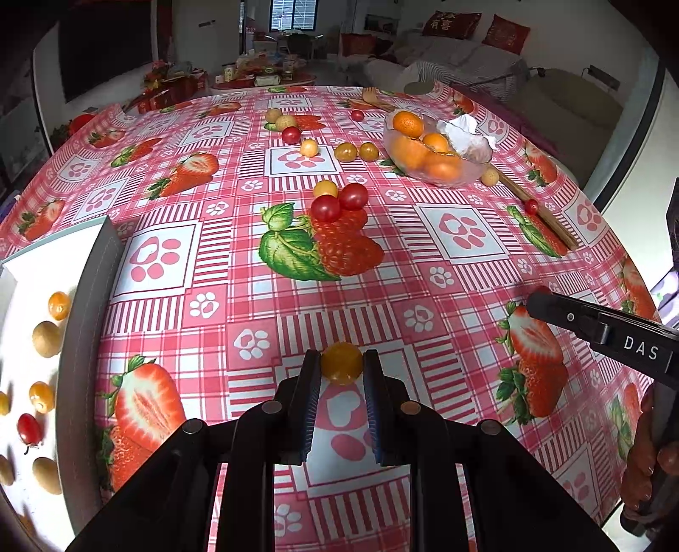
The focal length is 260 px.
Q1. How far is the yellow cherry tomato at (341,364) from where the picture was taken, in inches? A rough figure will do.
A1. Approximately 4 inches.

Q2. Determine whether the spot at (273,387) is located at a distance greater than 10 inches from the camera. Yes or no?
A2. No.

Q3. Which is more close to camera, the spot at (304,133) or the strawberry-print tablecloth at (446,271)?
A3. The strawberry-print tablecloth at (446,271).

